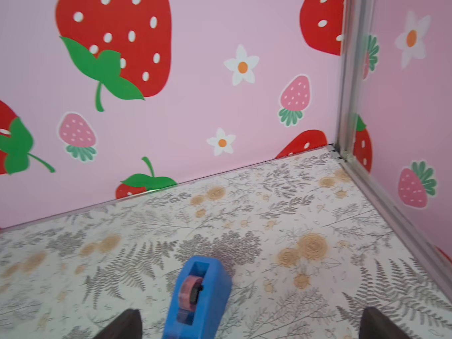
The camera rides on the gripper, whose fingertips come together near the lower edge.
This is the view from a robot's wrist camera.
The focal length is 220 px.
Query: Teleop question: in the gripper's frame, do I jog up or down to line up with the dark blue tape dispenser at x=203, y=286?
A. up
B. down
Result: B.
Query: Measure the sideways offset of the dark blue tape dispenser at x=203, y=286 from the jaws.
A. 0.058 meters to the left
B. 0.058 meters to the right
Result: A.
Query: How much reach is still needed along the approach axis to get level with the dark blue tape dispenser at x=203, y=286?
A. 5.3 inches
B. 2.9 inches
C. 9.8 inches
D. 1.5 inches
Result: A.
